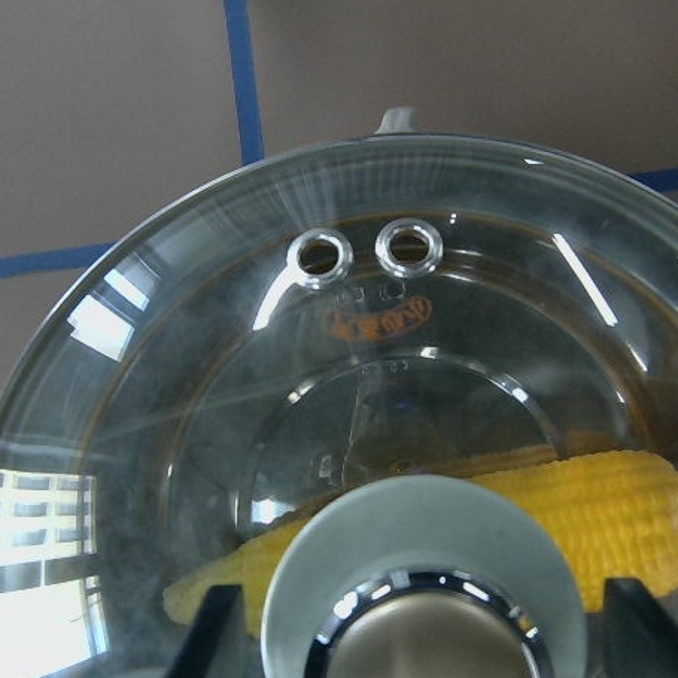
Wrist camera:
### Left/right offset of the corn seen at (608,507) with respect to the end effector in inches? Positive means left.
-2.5

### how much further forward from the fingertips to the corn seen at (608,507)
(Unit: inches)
2.4

